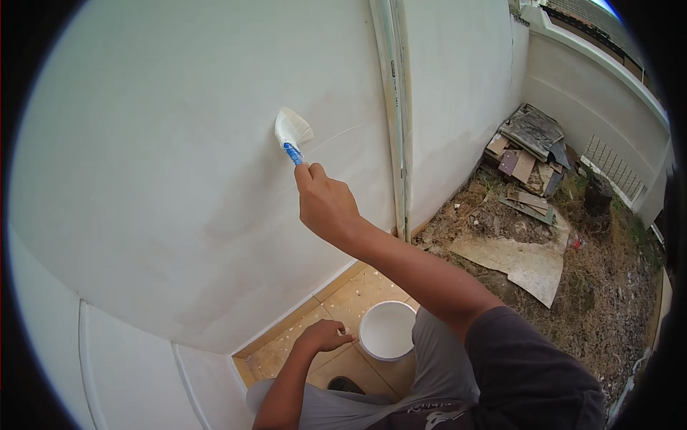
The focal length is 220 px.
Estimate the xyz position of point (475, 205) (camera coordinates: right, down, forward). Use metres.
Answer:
(0.761, -0.082, 1.122)

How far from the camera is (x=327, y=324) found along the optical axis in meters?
0.442

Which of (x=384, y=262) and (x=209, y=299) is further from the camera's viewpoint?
(x=209, y=299)

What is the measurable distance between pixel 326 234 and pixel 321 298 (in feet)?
2.159

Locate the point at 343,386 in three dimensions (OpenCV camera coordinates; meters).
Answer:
(-0.004, 0.561, 0.584)

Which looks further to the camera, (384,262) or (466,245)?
(466,245)

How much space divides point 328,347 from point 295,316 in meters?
0.461

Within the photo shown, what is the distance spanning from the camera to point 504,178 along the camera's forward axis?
115.8 cm

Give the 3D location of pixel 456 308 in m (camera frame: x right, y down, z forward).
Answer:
(0.153, 0.122, 0.258)

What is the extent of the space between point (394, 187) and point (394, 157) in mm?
123

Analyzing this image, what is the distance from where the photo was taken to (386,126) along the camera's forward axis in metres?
0.536

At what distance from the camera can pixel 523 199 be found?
102.8 centimetres

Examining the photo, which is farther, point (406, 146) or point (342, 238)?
point (406, 146)

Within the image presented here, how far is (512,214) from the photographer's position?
3.363 ft

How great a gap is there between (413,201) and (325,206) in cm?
60.3

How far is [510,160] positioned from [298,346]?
1.567m

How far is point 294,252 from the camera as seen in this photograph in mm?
608

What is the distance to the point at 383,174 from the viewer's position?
643 mm

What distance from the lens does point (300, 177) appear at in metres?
0.297

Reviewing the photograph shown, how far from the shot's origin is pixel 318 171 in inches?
12.38

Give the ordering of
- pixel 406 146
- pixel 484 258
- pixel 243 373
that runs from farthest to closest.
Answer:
1. pixel 484 258
2. pixel 243 373
3. pixel 406 146

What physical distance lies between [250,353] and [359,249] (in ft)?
2.698

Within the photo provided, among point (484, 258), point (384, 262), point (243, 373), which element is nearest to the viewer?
point (384, 262)
